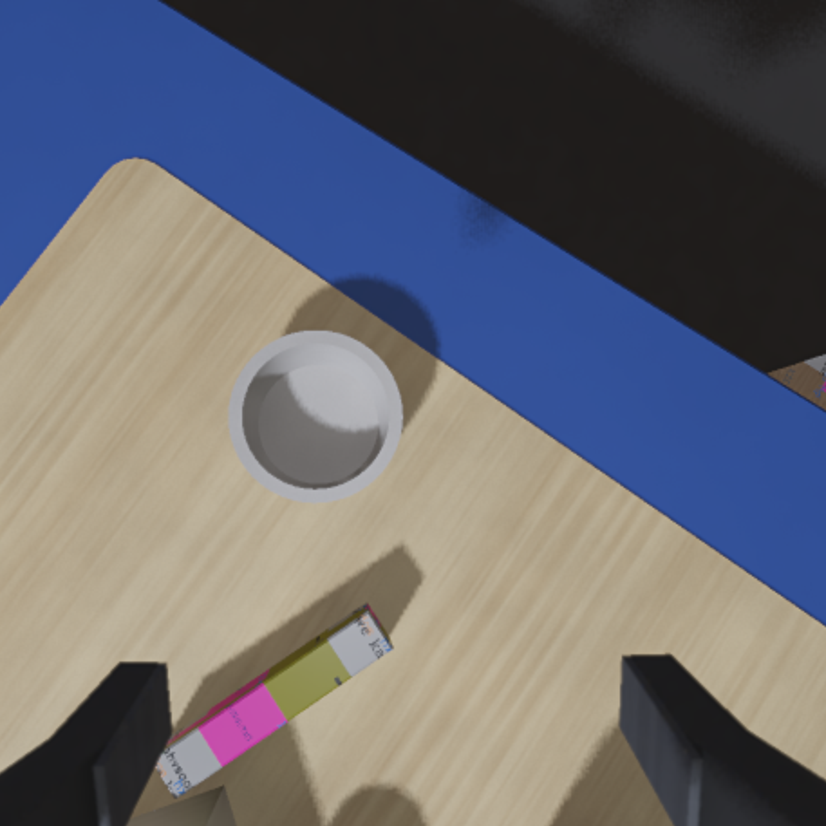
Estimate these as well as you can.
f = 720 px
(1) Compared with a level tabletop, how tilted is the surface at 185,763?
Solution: 0 deg
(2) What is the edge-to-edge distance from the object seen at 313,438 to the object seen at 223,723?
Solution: 3.8 cm
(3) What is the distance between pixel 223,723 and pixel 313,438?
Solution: 10.2 cm
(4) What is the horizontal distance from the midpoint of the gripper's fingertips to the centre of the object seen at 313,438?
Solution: 6.5 cm
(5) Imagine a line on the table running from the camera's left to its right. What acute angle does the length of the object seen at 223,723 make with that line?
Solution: 34 deg
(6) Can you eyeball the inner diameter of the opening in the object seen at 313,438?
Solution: 5.0 cm
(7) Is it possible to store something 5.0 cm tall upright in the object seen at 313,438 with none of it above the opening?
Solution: no
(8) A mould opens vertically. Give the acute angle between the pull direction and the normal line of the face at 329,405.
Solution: 0 deg
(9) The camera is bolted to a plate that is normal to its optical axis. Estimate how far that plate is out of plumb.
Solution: 81 deg
